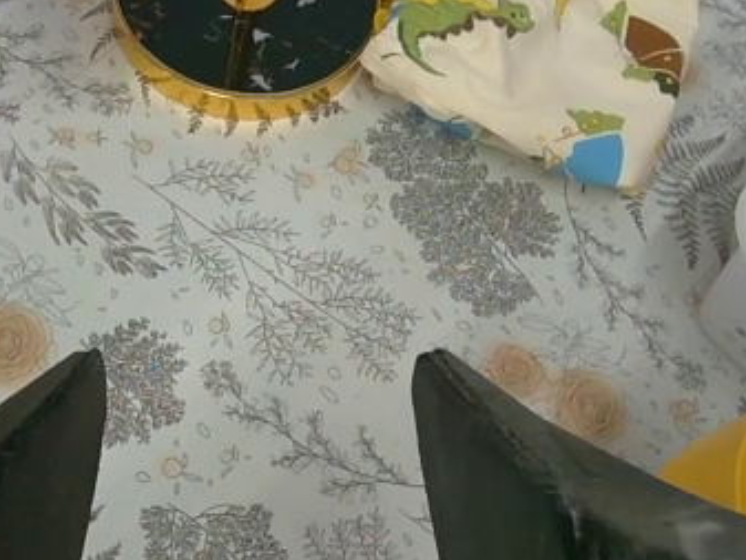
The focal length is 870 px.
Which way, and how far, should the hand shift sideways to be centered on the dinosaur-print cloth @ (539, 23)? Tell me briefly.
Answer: Around 149 millimeters to the right.
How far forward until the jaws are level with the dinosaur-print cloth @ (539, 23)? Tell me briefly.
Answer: Approx. 318 millimeters.
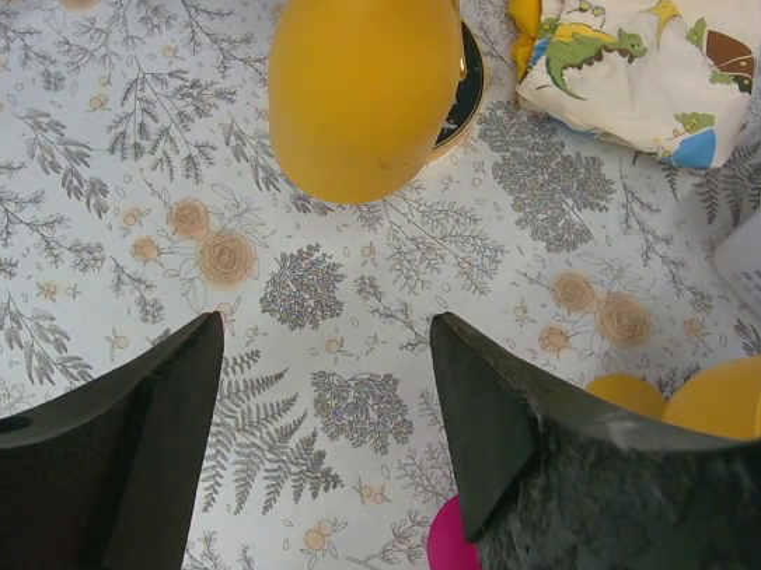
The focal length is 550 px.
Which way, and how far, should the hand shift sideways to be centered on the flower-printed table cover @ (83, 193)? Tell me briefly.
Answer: Around 179 millimeters to the left.
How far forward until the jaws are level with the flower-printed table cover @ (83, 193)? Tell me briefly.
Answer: Approx. 205 millimeters.
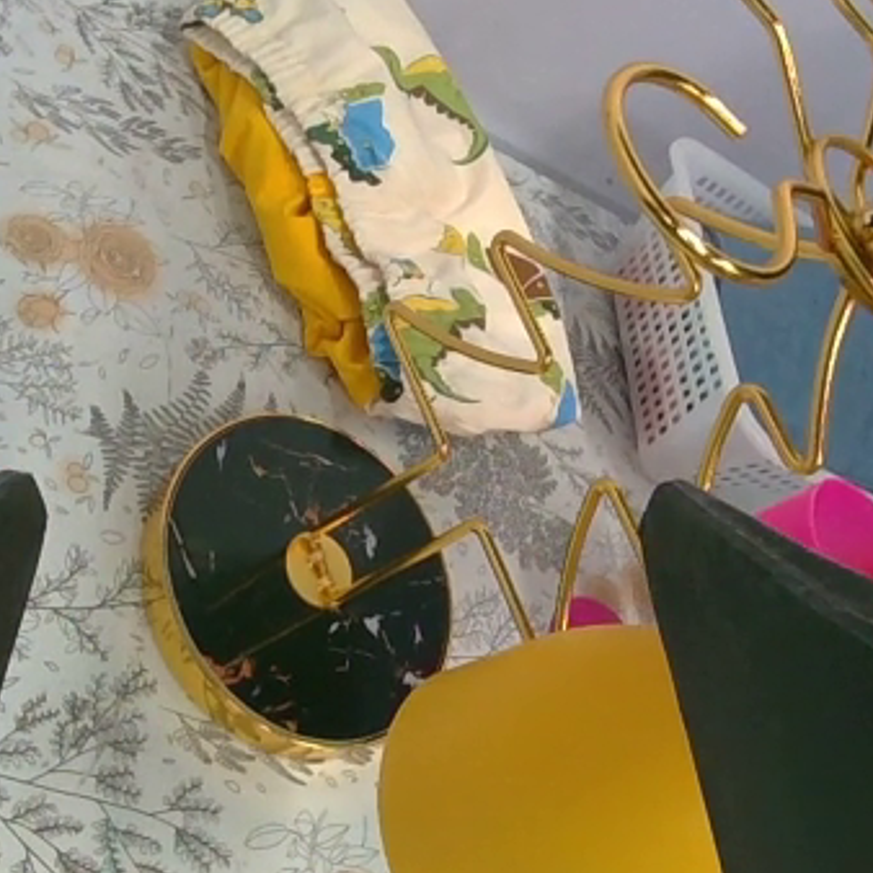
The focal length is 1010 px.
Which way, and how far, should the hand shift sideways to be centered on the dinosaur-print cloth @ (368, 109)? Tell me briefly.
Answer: Around 12 millimeters to the right.
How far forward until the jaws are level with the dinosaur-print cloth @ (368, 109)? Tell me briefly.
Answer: Approx. 396 millimeters.
